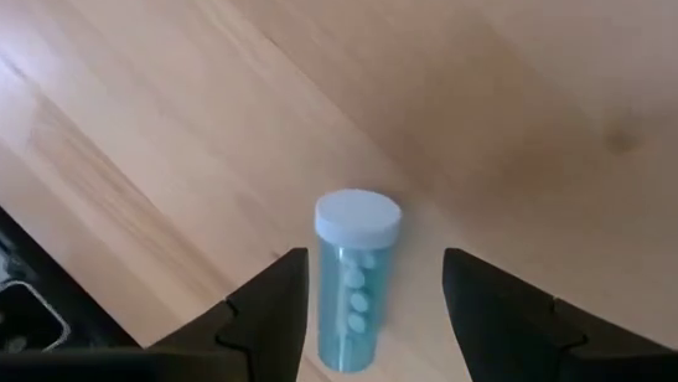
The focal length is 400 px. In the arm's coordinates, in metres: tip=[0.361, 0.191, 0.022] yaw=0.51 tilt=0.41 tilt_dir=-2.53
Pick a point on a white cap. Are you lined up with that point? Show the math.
White cap: at (357, 213)
Spot straight below the gripper: (397, 241)
Gap right in the picture ≈ -0.014 m
Gap up in the picture ≈ 0.006 m
Picture right, in the arm's axes = (cos(yaw), sin(yaw)) = (cos(0.51), sin(0.51)) = (0.873, 0.488)
Picture up, in the arm's axes = (-sin(yaw), cos(yaw)) = (-0.488, 0.873)
Move = gap right × picture right + gap up × picture up = -0.014 × (0.873, 0.488) + 0.006 × (-0.488, 0.873) = (-0.015, -0.002) m
Target = tip + move = (0.361, 0.191) + (-0.015, -0.002) = (0.346, 0.189) m
Distance to move = √((-0.015)² + (-0.002)²) = 0.015 m
Lined up (within 0.02 m)? 0.015 < 0.02, so yes
